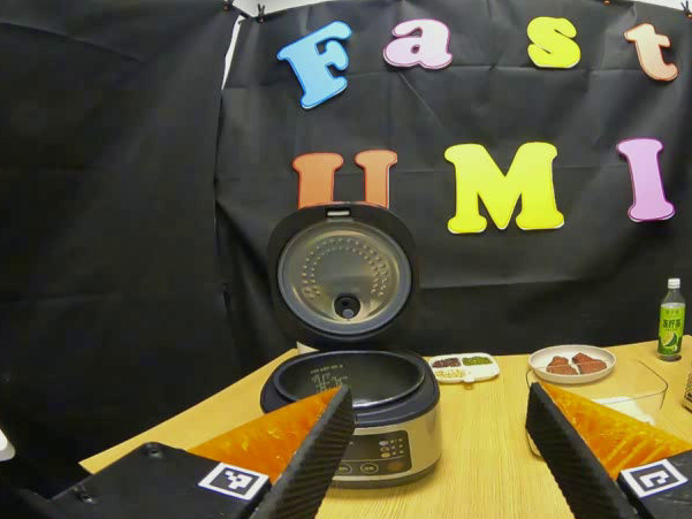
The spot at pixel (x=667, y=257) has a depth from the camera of 28 in.
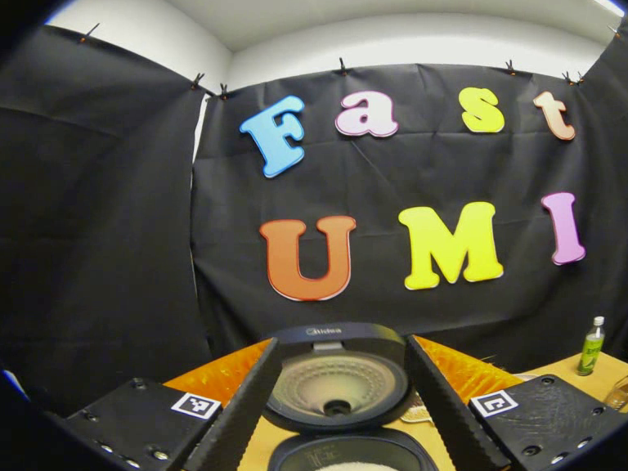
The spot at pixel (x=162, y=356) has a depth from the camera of 25 in.
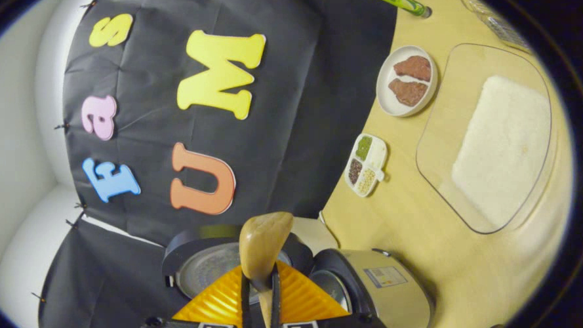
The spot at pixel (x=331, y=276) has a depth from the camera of 10 in.
